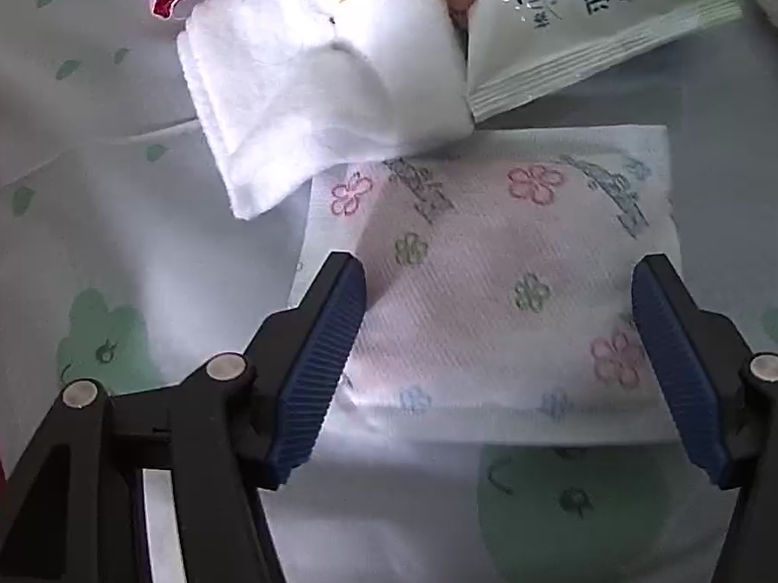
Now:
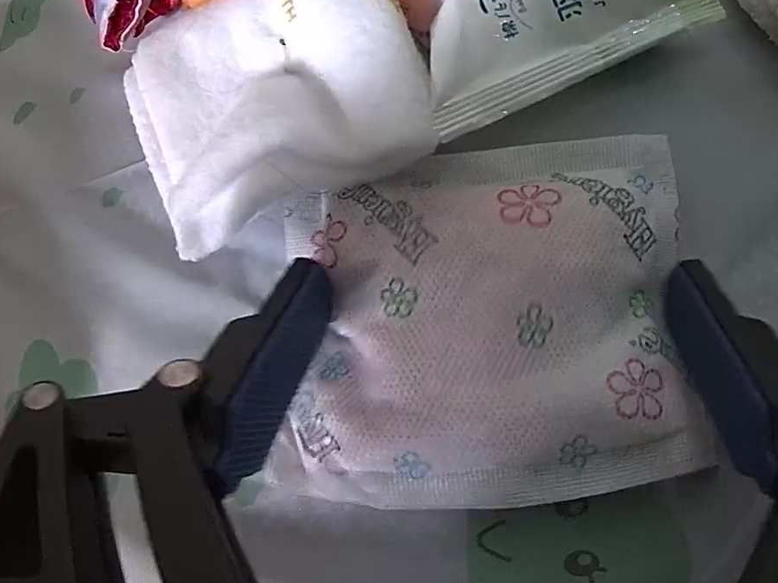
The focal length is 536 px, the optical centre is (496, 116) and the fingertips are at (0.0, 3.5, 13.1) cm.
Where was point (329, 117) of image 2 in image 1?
[376, 99]
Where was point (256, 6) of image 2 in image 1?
out of view
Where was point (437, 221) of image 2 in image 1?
[454, 189]
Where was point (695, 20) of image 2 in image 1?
[712, 19]
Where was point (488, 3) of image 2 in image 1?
out of view
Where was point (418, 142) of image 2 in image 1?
[455, 128]
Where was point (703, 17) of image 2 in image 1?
[720, 17]
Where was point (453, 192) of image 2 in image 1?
[470, 166]
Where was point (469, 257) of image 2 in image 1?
[479, 225]
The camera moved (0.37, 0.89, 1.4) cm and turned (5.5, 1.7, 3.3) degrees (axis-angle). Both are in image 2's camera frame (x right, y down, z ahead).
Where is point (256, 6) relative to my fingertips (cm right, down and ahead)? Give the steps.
Match in image 1: out of view, so can't triangulate
Depth ≈ 13.0 cm
Right of the camera ≈ -6.4 cm
Down from the camera ≈ -2.9 cm
From the fingertips = (right, down, depth) - fingertips = (-6.4, -2.9, 13.0) - (0.0, 3.5, 13.1) = (-6.4, -6.4, -0.1) cm
Is that point where the fingertips would close? no
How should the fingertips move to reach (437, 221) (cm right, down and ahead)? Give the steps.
Match in image 1: (454, 189)
Lens distortion: small
Without the rotation = (454, 189) rotated by (-5.5, -1.7, -3.3) degrees = (443, 245)
Parallax in y = 245 - 221 = 24 px
Pixels from centre = 245 - 116 = 129 px
Depth = (focal length * move down - pixels from centre * move ahead) / parallax = (536 * 0.89 - 129 * 1.4) / 24 = (477.04 - 180.6) / 24 = 296.44 / 24 = 12.4 cm
Right of the camera = (x - centre x) * depth / focal length = (437 - 496) * 12.4 / 536 = -1.4 cm
Down from the camera = (y - centre y) * depth / focal length = (221 - 116) * 12.4 / 536 = 2.4 cm
From the fingertips = (right, down, depth) - fingertips = (-1.4, 2.4, 12.4) - (0.0, 3.5, 13.1) = (-1.4, -1.1, -0.7) cm
Is that point where the fingertips would close? maybe
